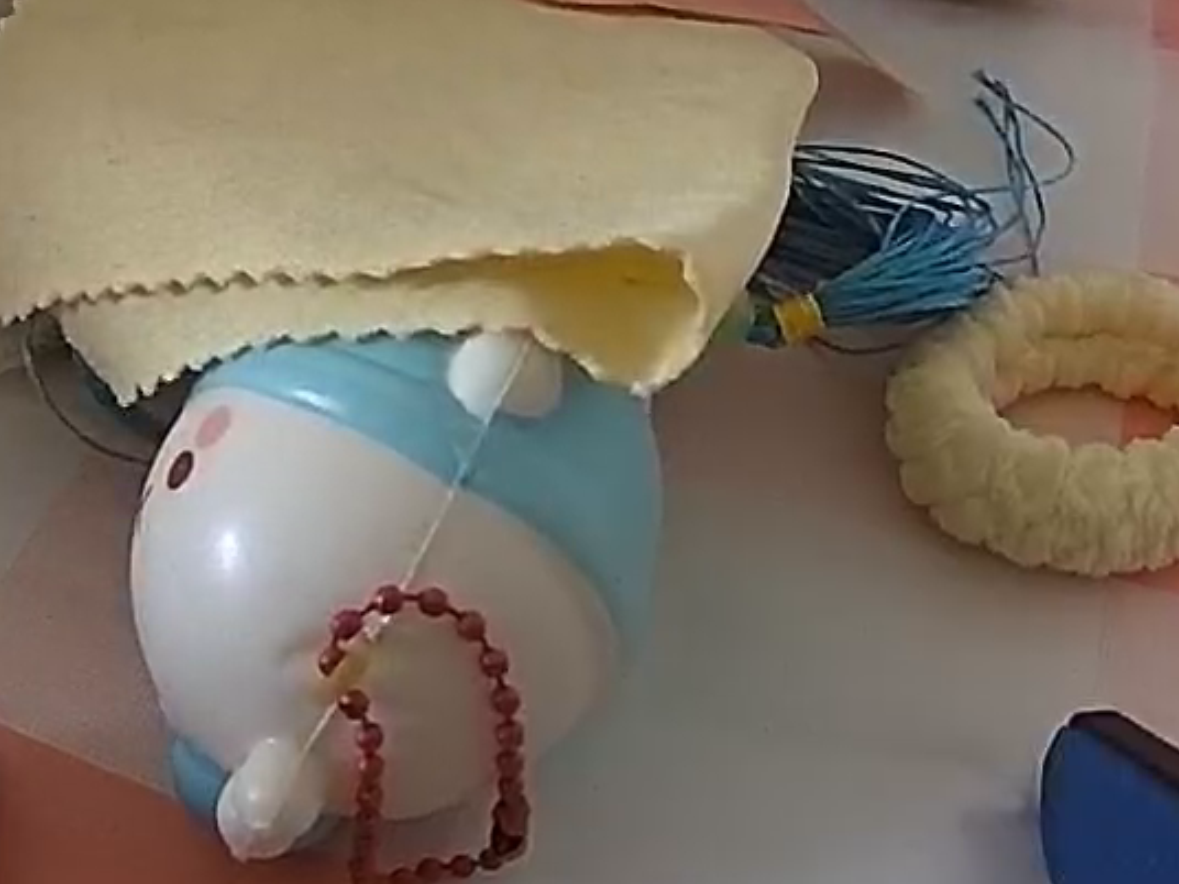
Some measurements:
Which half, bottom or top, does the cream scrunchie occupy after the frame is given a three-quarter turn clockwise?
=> top
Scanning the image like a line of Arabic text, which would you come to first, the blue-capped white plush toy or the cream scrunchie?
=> the cream scrunchie
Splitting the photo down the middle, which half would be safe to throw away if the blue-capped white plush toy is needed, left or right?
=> right
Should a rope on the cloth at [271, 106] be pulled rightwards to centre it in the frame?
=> yes
